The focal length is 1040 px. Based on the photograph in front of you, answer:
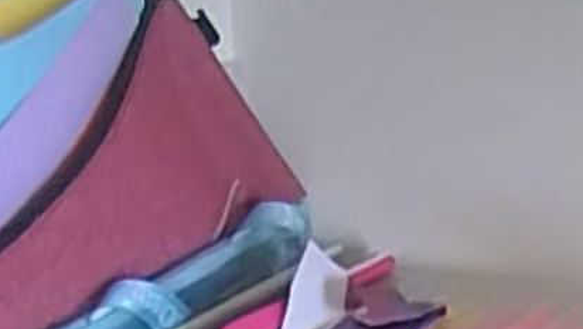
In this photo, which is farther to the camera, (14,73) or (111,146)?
(111,146)

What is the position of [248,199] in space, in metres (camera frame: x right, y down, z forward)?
(-0.025, 0.020, 0.608)

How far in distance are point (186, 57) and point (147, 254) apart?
0.345 ft

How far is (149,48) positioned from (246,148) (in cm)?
11.2

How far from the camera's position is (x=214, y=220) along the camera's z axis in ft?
1.916

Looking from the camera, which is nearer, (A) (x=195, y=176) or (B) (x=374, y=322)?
(B) (x=374, y=322)

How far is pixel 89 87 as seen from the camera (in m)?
0.503

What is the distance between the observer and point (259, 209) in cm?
59.5

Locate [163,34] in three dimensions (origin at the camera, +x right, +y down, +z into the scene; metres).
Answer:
(-0.064, -0.065, 0.522)

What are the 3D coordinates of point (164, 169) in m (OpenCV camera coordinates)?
(-0.066, 0.003, 0.539)

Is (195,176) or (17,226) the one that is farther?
(195,176)

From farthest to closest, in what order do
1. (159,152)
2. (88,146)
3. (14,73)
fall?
(159,152)
(88,146)
(14,73)

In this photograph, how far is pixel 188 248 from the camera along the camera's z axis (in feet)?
1.872

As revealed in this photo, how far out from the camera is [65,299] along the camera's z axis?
49.9 centimetres

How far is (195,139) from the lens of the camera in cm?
55.9

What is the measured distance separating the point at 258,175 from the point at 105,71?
14.4cm

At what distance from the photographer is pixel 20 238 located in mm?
459

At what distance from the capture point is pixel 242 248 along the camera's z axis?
0.593 m

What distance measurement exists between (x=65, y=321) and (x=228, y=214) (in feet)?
0.418

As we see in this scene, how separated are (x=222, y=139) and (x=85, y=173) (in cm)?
11.7

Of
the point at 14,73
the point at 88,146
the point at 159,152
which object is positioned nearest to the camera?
the point at 14,73

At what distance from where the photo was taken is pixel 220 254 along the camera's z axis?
1.906 feet

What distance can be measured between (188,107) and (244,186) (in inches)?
2.91
